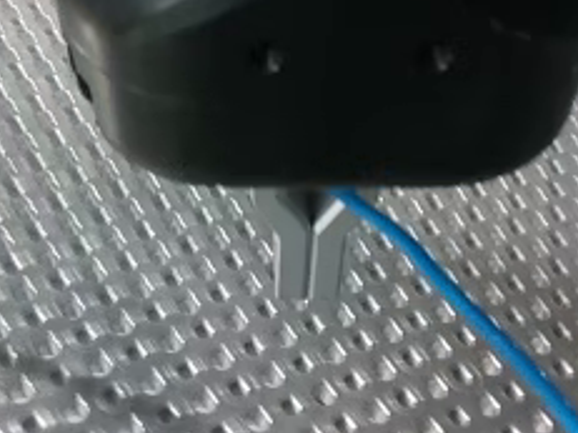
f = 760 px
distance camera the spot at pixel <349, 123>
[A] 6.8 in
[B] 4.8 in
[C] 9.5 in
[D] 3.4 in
[D]
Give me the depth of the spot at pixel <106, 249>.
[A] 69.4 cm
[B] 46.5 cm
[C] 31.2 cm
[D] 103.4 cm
[C]
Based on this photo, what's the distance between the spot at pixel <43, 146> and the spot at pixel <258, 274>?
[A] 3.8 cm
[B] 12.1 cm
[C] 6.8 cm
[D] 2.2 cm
[B]
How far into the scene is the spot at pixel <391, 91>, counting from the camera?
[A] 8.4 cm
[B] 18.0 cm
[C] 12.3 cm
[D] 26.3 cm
[A]
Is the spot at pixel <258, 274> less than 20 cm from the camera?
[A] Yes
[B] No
[B]
